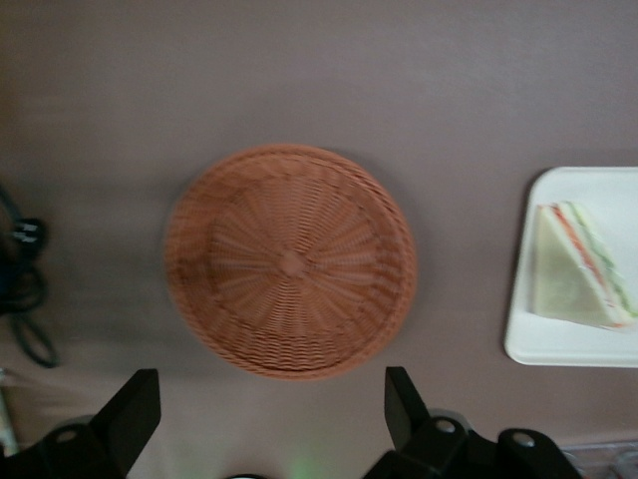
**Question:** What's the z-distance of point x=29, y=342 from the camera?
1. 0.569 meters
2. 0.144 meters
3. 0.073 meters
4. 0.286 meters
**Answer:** 1

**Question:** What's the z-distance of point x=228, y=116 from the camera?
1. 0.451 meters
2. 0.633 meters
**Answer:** 1

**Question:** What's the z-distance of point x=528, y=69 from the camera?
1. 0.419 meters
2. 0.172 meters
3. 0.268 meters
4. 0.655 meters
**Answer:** 1

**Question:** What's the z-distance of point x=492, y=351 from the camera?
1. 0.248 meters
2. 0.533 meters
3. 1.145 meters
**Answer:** 2

